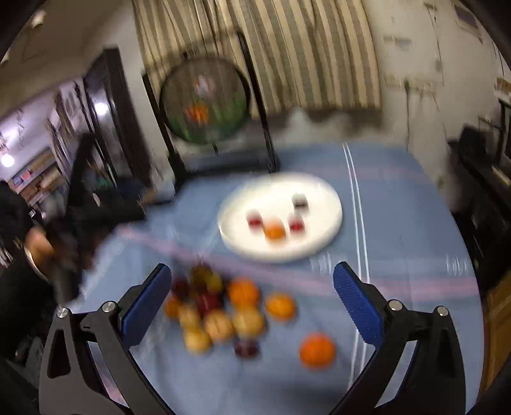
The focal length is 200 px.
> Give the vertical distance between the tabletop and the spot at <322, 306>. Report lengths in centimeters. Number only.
0.0
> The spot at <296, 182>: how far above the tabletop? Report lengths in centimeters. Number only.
1.6
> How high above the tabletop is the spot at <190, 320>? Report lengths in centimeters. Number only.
2.4
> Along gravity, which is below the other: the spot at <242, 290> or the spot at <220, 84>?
spot at <242, 290>
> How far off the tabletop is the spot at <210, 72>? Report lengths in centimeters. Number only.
33.8
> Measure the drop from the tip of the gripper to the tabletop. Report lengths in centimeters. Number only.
17.2
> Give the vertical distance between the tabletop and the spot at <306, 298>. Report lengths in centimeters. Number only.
0.0
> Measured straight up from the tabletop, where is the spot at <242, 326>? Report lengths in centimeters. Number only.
3.2
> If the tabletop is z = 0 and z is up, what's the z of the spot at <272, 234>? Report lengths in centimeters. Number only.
2.3
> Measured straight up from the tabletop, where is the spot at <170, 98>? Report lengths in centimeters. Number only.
31.4
